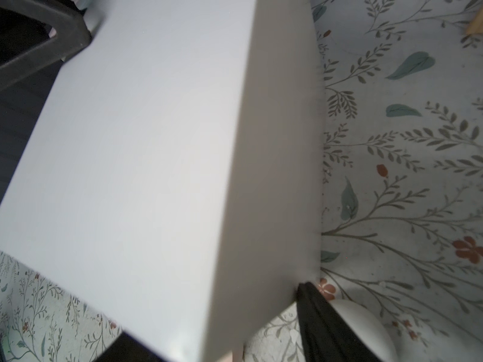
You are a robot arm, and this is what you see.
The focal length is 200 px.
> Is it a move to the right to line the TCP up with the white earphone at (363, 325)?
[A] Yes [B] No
A
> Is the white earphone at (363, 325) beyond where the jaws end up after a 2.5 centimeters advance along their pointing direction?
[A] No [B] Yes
A
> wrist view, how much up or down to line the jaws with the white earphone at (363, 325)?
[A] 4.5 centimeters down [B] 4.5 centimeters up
A
